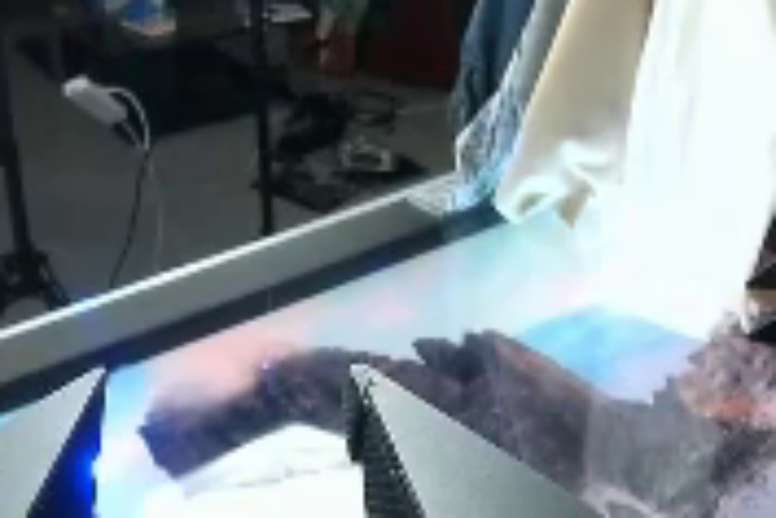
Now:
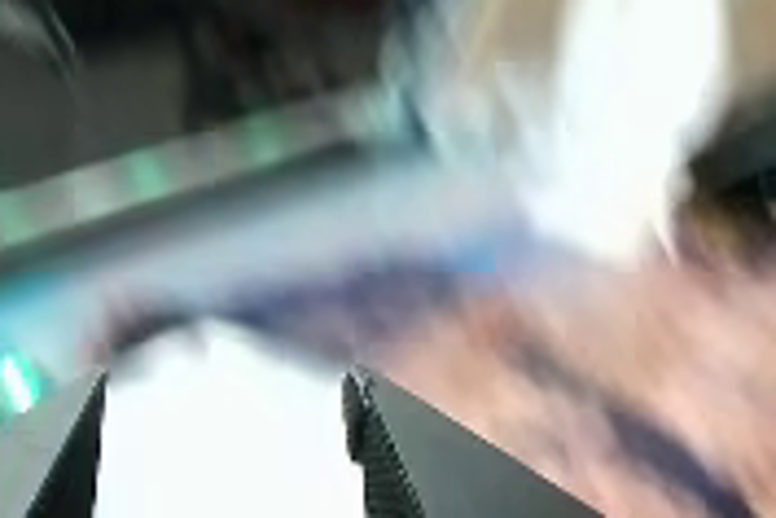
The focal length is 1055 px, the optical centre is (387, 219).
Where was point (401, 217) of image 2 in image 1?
[479, 305]
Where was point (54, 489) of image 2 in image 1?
on the gripper
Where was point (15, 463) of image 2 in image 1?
on the gripper
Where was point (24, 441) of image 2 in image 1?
on the gripper
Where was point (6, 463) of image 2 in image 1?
on the gripper
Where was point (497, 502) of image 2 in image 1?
on the gripper
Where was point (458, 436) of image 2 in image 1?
on the gripper
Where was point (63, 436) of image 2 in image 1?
on the gripper
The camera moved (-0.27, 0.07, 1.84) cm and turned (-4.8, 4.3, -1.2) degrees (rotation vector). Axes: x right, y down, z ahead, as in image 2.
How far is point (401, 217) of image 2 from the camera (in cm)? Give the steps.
Match in image 1: (479, 305)
Lens distortion: small
Corrected for the turn = (479, 305) rotated by (4.8, -4.3, 1.2) degrees = (398, 217)
Parallax in x = 398 - 401 = -3 px, too small to triangulate
Depth ≈ 107.2 cm
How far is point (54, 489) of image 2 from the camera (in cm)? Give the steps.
Match in image 1: it moves with the camera, so can't triangulate
Depth ≈ 12.7 cm
